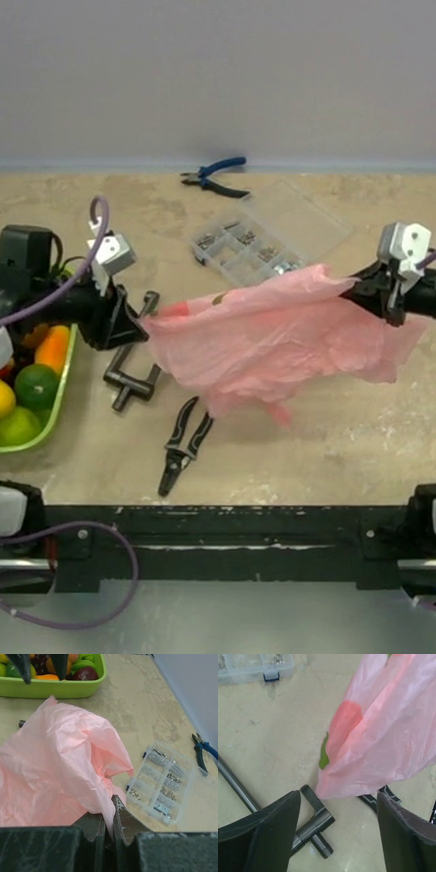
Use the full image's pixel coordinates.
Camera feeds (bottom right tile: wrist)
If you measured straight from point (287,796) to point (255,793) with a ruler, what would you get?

About 20.8 centimeters.

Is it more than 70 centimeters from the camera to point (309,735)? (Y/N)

N.

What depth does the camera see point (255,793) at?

About 32.0 centimeters.

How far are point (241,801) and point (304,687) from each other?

About 22.7 centimeters.

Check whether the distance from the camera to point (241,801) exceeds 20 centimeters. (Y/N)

Y.

